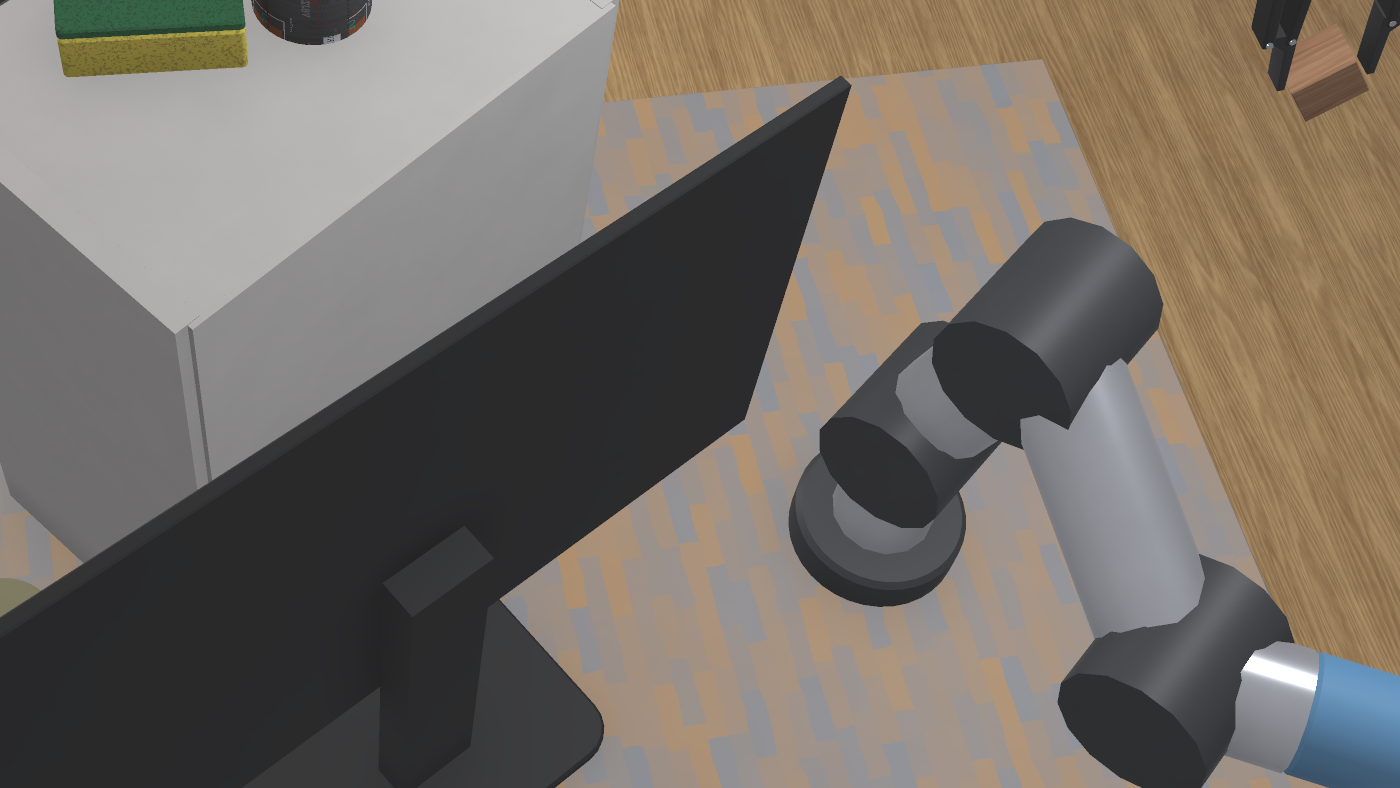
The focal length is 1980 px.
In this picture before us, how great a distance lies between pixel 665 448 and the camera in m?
1.220

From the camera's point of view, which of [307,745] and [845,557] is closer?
[307,745]

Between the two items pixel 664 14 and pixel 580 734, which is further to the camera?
pixel 664 14

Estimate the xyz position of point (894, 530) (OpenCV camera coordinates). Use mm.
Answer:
(132, 93, 1346)

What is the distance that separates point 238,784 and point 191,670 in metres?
0.181

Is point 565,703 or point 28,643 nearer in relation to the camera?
point 28,643

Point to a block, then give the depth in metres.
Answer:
(1324, 73), 1.272 metres

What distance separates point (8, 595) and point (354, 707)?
0.764ft

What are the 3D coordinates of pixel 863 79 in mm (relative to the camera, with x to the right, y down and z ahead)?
(136, -261, 1649)

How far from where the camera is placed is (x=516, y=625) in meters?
1.335

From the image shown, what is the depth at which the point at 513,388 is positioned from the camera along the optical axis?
0.983 m

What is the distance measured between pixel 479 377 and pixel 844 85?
0.794ft

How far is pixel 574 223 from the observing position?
1234mm

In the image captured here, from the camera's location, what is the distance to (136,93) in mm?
998

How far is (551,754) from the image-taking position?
1290 millimetres

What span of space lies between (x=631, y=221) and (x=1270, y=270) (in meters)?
1.982

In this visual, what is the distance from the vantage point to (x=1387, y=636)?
246.5 cm

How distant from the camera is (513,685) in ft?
4.303
